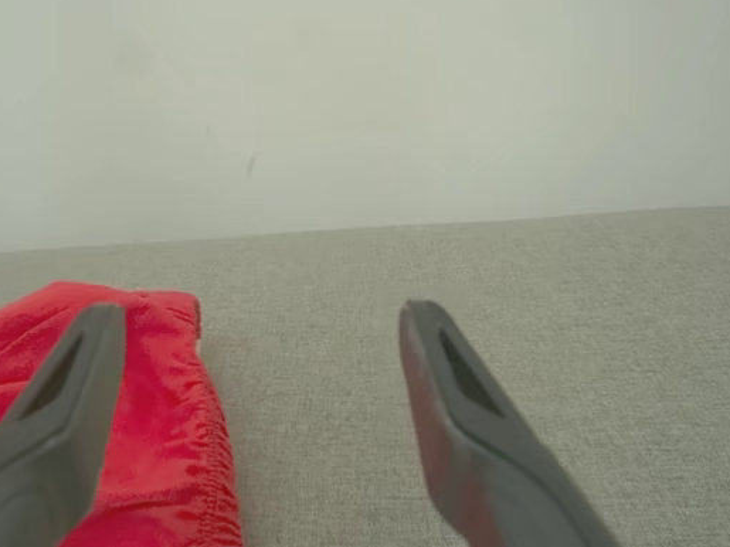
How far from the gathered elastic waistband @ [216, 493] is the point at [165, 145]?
46.2 centimetres

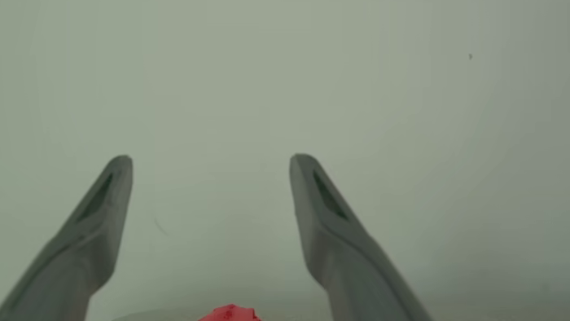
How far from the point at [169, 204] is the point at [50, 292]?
45.3 centimetres

